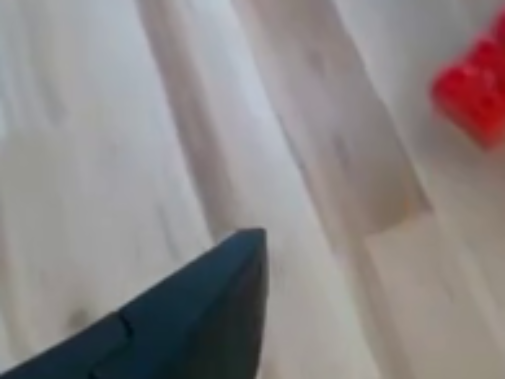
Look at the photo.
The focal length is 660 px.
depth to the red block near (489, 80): 0.24 m.
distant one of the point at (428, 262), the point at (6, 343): The point at (6, 343).
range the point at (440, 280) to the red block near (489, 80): 0.08 m.
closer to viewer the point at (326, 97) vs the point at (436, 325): The point at (436, 325).
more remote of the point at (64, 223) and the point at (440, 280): The point at (64, 223).
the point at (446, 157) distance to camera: 0.26 m.
